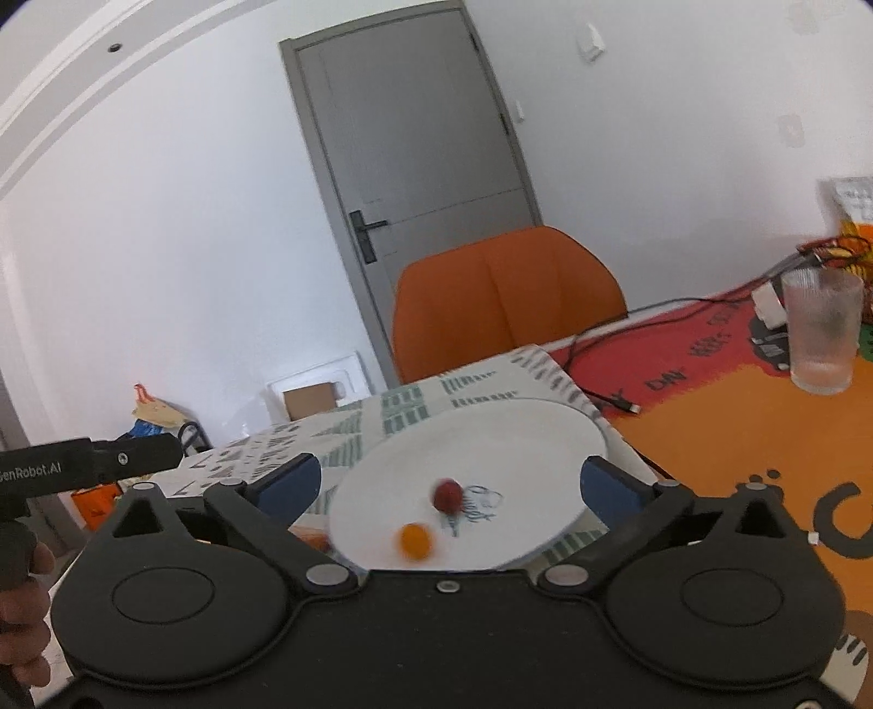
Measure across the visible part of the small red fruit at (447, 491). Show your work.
Real size ~ 2.9 cm
Edges: (447, 478), (447, 516)
Size in pixels = 516 - 478 = 38 px
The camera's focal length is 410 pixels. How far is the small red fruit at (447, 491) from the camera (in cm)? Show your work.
Distance from the camera = focal length * real size / size in pixels = 410 * 2.9 / 38 = 31.3 cm
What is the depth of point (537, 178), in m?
1.586
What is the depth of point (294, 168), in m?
1.538
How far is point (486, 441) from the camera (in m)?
0.347
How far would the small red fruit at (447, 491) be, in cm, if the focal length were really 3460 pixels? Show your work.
Distance from the camera = focal length * real size / size in pixels = 3460 * 2.9 / 38 = 264.1 cm
